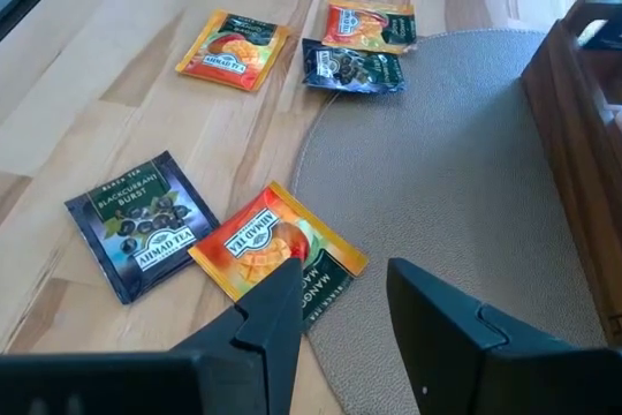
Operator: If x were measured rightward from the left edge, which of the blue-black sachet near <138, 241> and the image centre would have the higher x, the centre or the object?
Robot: The centre
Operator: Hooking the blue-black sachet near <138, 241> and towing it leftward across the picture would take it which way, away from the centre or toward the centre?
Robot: Away from the centre
